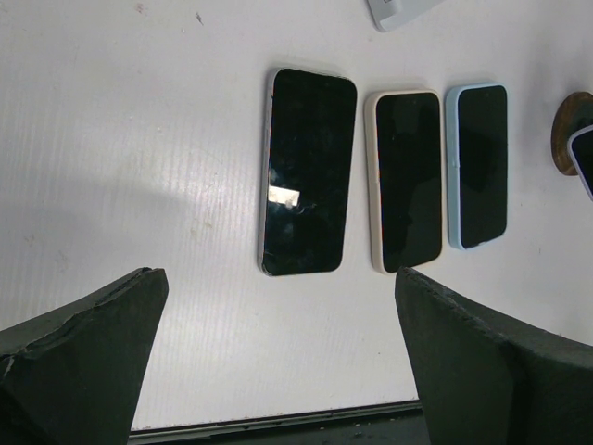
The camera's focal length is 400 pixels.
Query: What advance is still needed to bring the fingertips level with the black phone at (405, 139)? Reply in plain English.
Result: 180 mm.
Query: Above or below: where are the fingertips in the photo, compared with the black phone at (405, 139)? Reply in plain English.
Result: The fingertips appear below the black phone at (405, 139) in the photo.
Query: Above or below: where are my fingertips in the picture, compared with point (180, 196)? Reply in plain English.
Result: In the picture, the fingertips are below point (180, 196).
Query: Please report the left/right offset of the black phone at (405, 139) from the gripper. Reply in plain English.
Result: It comes to 100 mm right.
